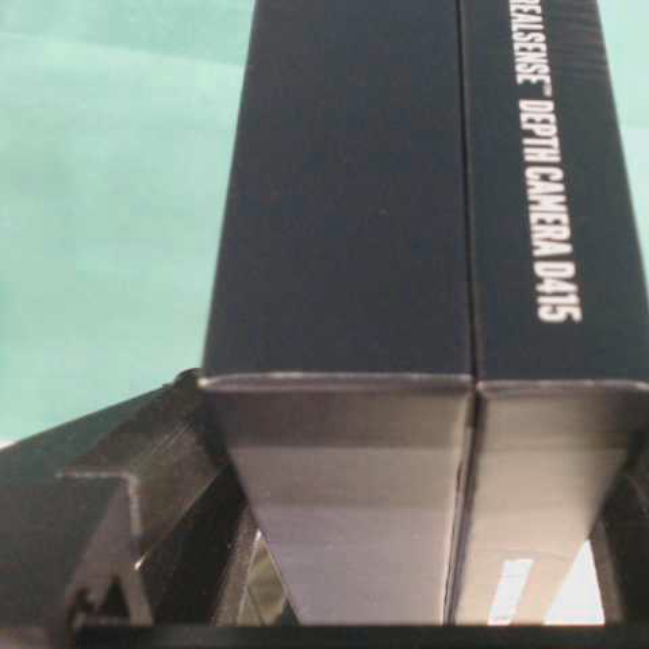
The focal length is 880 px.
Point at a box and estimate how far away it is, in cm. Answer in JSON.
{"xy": [338, 371], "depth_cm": 8.8}
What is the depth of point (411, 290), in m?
0.09
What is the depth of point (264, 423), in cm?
9.6
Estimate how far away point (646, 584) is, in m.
0.12
